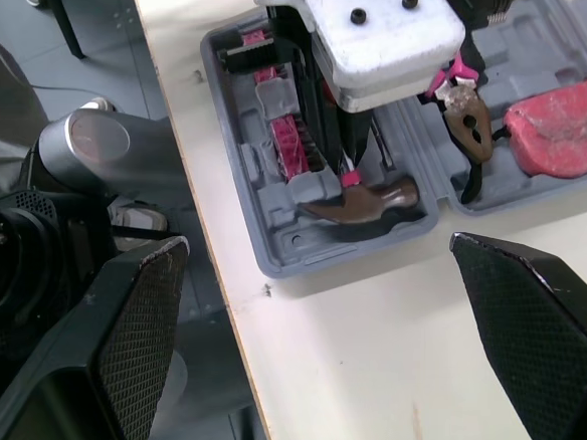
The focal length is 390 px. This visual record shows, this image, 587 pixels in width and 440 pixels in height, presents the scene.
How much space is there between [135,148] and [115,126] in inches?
1.17

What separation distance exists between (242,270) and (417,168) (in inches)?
5.36

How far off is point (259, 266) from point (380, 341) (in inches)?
3.57

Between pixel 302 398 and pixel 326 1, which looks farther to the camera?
pixel 302 398

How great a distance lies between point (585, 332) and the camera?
61mm

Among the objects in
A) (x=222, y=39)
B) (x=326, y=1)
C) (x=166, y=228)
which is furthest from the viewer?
(x=166, y=228)

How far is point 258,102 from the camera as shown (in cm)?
29.0

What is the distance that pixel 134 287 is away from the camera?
70 millimetres

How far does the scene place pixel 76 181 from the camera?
38.6cm

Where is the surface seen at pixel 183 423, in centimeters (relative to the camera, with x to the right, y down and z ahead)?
(-9.9, 18.3, 35.0)

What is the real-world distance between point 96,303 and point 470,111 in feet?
0.852

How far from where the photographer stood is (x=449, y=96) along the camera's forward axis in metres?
0.263

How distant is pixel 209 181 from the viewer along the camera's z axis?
0.964ft

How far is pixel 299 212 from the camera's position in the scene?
10.48 inches

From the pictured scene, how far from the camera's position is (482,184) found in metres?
0.252

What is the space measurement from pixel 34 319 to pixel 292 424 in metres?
0.216

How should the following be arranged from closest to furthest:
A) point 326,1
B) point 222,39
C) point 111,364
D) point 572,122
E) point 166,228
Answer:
point 111,364 → point 326,1 → point 572,122 → point 222,39 → point 166,228

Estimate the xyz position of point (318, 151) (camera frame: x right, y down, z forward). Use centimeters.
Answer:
(1.7, -4.8, 27.4)

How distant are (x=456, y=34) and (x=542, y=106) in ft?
0.550

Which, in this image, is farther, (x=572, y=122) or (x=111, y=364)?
(x=572, y=122)

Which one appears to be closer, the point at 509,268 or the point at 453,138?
the point at 509,268

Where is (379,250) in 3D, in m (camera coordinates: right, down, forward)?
(0.053, 0.019, 0.245)

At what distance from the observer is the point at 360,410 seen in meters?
0.246
